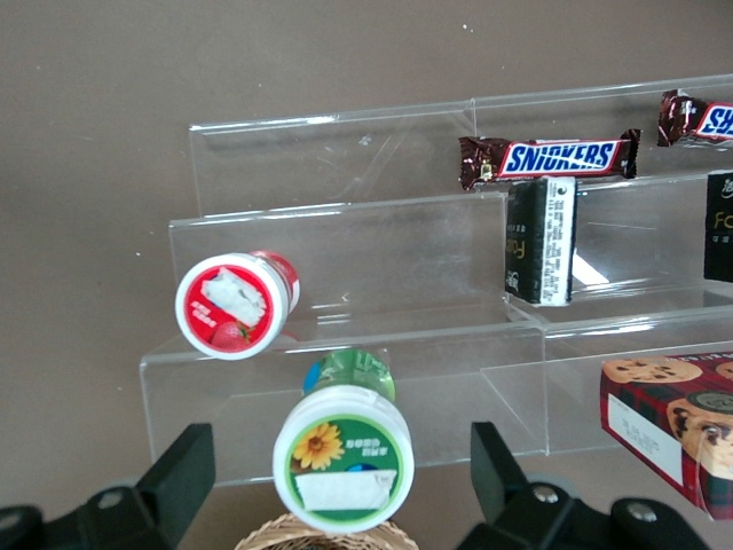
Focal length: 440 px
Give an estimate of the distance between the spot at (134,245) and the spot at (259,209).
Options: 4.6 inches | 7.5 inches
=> 4.6 inches
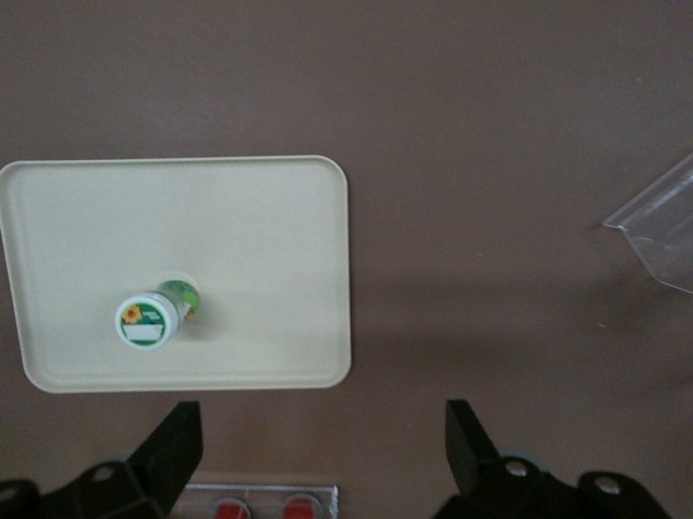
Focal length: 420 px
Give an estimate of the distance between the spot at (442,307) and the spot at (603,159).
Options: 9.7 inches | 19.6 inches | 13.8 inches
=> 9.7 inches
